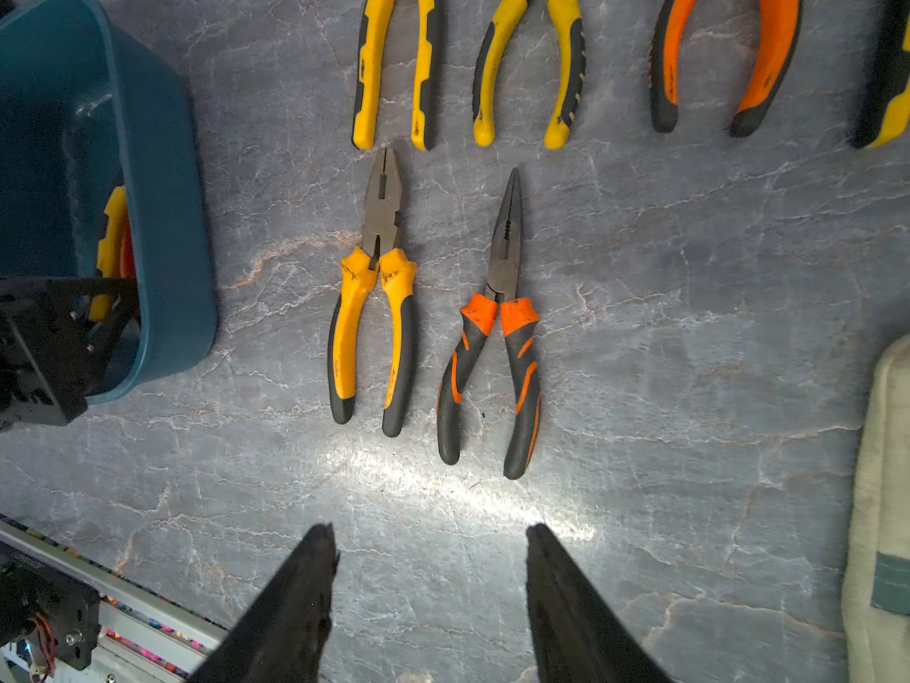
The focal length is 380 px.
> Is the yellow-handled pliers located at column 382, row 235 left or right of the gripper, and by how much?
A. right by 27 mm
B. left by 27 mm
B. left by 27 mm
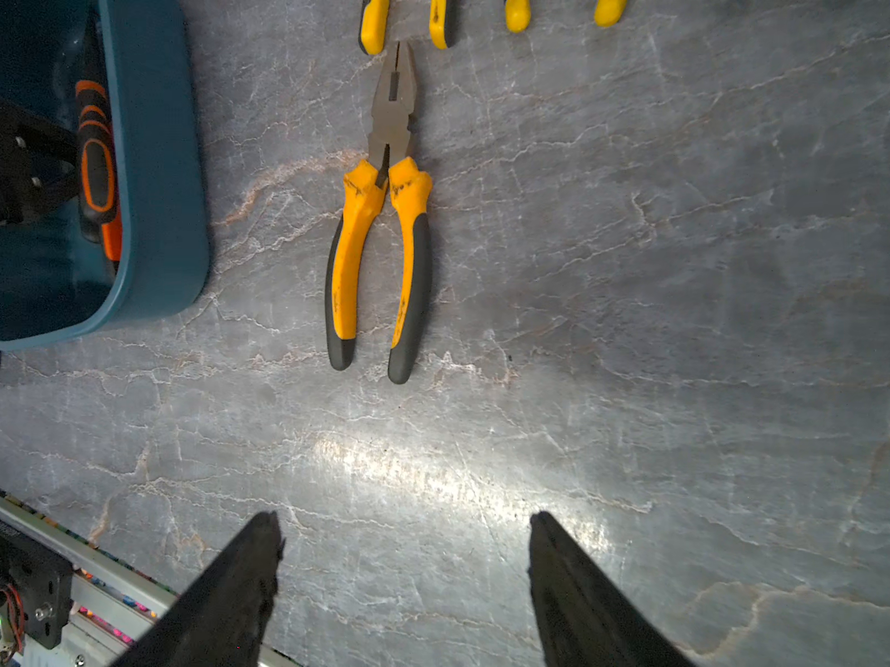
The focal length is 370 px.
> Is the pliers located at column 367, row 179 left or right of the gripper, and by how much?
left by 17 mm
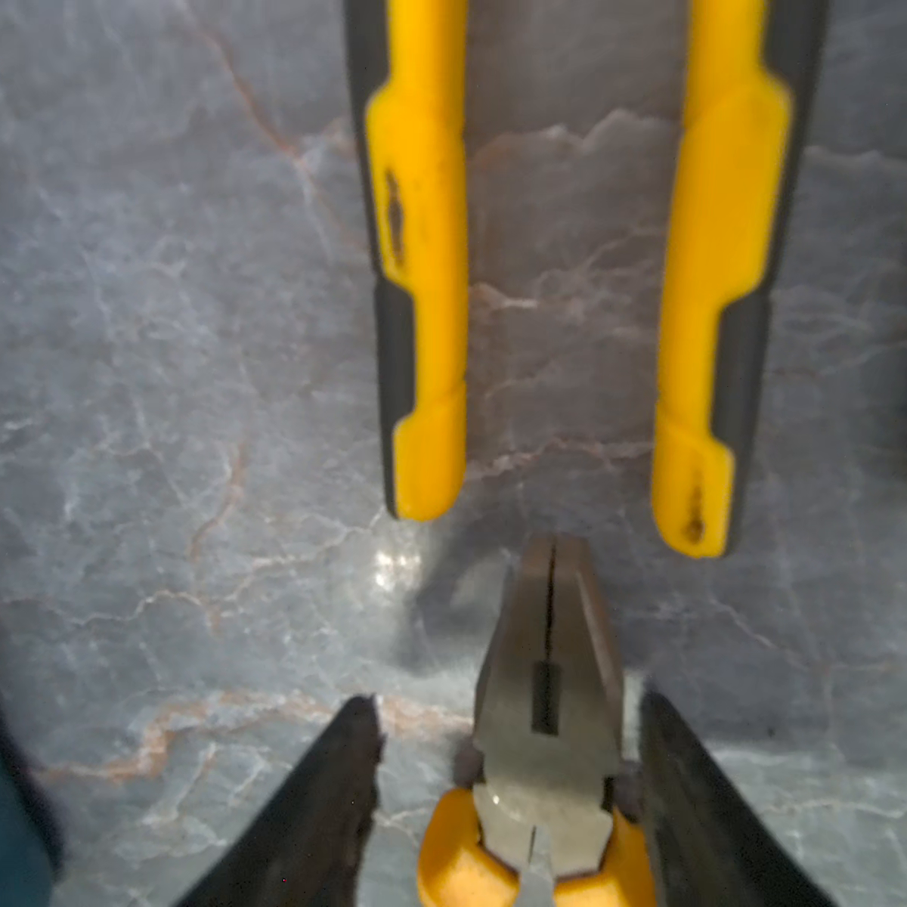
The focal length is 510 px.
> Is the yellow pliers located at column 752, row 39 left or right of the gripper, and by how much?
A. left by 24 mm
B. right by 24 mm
B. right by 24 mm
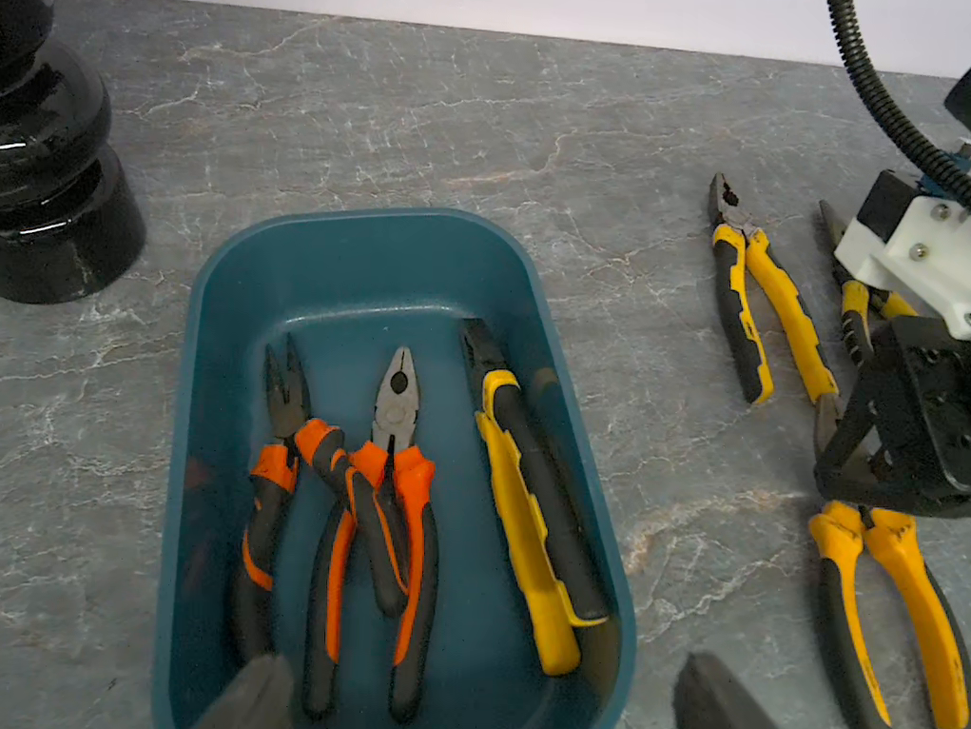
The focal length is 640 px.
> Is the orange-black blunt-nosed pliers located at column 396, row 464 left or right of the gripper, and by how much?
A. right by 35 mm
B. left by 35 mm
B. left by 35 mm
